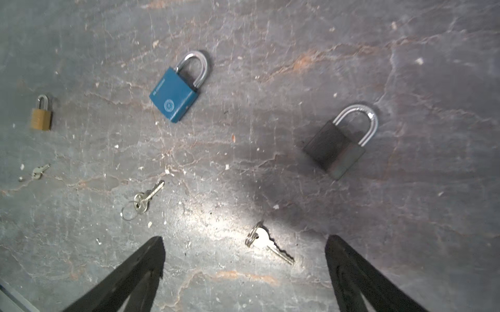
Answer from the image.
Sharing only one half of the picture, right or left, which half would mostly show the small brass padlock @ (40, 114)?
Left

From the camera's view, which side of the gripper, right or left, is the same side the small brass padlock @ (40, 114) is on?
Left

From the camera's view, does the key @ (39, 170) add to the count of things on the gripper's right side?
No

